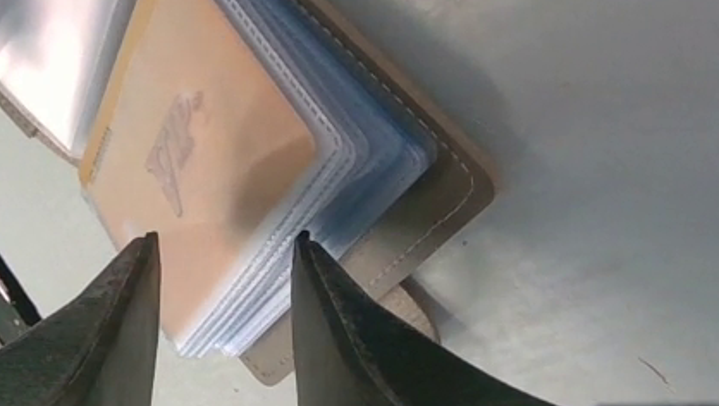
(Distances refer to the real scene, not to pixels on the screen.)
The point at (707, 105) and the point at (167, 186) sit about 11 cm from each other.
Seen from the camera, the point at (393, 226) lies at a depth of 15 cm.
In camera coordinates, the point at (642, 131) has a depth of 12 cm.
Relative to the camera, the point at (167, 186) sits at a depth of 17 cm.
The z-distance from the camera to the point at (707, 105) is 11 cm.
